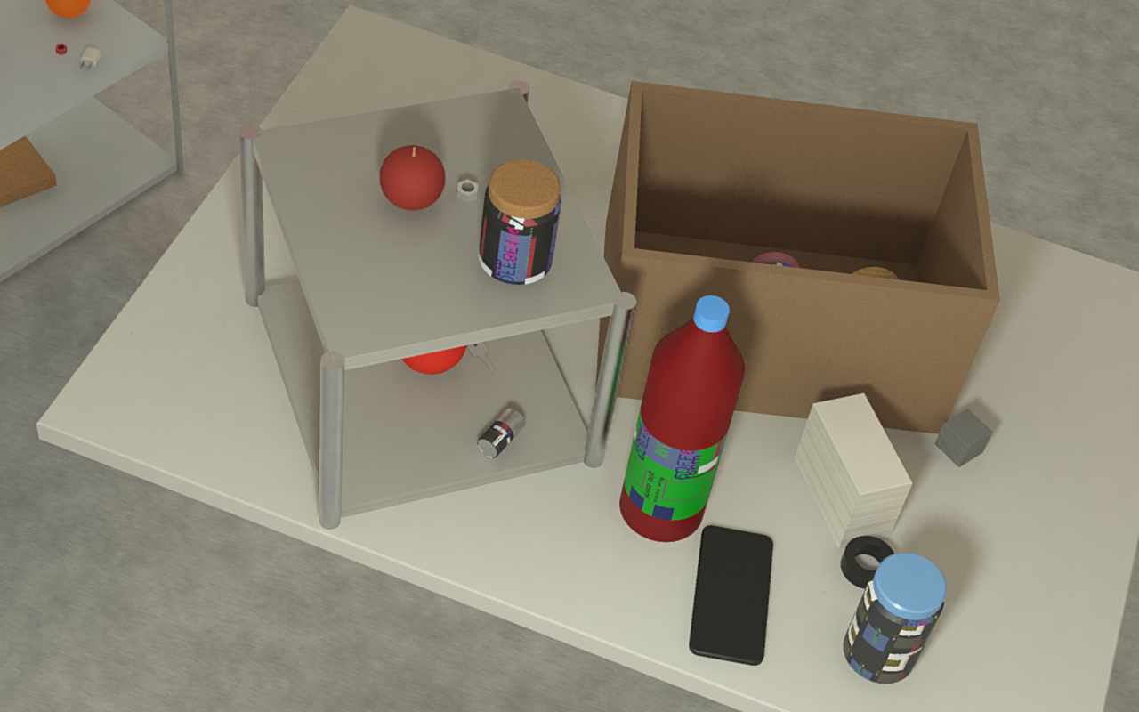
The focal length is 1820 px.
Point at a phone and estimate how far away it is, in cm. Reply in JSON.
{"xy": [731, 595], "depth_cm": 180.9}
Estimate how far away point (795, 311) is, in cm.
184.6
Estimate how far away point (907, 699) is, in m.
1.765
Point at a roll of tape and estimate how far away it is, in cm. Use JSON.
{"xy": [859, 548], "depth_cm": 185.7}
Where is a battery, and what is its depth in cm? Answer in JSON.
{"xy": [501, 432], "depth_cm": 186.4}
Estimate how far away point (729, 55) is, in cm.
353.5
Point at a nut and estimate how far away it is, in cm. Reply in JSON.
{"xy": [467, 187], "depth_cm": 178.5}
